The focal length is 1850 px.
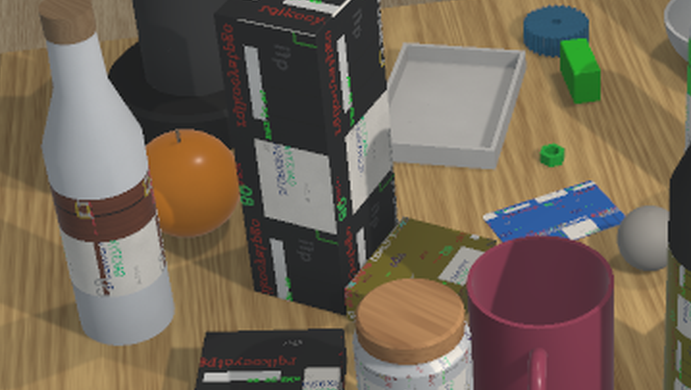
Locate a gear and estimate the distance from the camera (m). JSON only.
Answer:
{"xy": [553, 29], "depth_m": 1.416}

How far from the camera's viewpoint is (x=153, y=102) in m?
1.344

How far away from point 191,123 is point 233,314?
184mm

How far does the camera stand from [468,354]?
3.328 ft

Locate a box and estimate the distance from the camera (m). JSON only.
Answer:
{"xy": [266, 379], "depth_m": 1.105}

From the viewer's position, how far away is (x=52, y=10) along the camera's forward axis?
1.068 metres

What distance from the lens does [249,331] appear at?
3.745ft

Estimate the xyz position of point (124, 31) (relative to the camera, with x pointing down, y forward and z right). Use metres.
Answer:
(-0.238, 2.733, -0.321)

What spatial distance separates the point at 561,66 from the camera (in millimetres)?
1393

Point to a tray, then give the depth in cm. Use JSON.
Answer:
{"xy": [453, 104], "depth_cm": 136.9}

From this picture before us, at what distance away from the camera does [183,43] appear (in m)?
1.321

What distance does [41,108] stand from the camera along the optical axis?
1.414 meters

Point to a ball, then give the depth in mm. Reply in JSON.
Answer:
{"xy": [645, 237], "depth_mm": 1172}

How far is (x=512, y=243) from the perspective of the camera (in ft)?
3.535

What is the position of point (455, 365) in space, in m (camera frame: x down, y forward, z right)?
(0.093, 1.003, 0.059)
